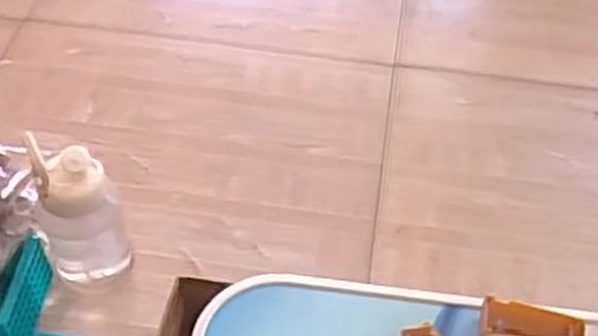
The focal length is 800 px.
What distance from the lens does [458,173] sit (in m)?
1.088

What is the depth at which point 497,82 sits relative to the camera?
120.5 cm

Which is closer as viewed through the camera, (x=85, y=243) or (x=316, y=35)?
(x=85, y=243)

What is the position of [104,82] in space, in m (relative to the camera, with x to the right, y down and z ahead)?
(-0.296, -0.129, 1.222)

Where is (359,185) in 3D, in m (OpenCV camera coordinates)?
(0.083, 0.025, 1.093)

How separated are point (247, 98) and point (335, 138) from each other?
15.1cm

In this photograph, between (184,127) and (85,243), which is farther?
(184,127)

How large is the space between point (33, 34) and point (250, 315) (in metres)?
1.019

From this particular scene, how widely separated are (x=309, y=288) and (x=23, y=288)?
2.014 ft

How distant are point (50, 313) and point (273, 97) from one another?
0.443m

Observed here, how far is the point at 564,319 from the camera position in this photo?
384 millimetres

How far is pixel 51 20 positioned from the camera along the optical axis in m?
1.293

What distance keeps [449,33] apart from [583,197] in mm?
366

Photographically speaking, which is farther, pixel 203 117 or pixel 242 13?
pixel 242 13

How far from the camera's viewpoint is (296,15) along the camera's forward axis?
130.5cm

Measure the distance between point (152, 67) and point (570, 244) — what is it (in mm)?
664

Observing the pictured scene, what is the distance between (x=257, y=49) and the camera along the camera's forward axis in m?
1.247

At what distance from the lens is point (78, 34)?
126.6 cm

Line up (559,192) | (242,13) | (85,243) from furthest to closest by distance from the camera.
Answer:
(242,13)
(559,192)
(85,243)

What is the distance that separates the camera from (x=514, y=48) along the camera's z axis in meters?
1.250

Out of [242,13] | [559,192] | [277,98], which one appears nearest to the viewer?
[559,192]

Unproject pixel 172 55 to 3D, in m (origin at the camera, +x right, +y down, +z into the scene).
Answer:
(-0.196, -0.174, 1.246)

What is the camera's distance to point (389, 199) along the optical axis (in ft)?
3.510
